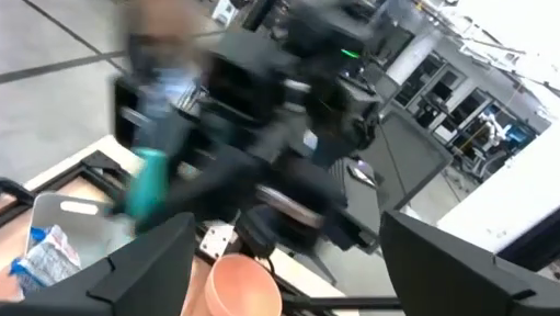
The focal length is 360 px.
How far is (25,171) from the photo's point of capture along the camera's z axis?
161.1cm

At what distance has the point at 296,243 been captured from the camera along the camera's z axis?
235 mm

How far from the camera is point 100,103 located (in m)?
2.402

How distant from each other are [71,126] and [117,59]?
120.3cm

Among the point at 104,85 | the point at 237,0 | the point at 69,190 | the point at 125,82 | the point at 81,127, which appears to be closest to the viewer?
the point at 125,82

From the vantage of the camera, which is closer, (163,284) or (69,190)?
(163,284)

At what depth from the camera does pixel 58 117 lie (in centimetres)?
203.1

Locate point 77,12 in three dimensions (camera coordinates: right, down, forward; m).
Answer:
(-1.925, -1.378, 3.238)

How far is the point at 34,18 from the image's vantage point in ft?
8.929

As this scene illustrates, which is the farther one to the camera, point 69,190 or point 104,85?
point 104,85

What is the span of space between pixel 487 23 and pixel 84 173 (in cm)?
513.3

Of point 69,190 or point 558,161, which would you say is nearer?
point 69,190

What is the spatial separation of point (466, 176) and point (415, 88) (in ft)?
4.896

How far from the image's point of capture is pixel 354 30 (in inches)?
10.19

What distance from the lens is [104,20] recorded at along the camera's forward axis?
3483 millimetres

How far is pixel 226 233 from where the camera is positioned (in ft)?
2.537

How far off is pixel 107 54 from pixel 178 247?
339.4cm

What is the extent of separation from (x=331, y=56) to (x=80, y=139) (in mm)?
2120

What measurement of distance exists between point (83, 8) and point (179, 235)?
4.098 metres

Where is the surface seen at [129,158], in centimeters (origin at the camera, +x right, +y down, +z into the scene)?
(-35.2, 0.1, 80.8)

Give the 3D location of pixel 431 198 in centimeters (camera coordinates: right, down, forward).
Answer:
(186.3, 49.9, 451.8)

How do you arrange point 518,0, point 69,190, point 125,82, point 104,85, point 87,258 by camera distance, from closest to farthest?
point 125,82 < point 87,258 < point 69,190 < point 104,85 < point 518,0

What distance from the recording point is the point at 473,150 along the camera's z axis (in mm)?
5091
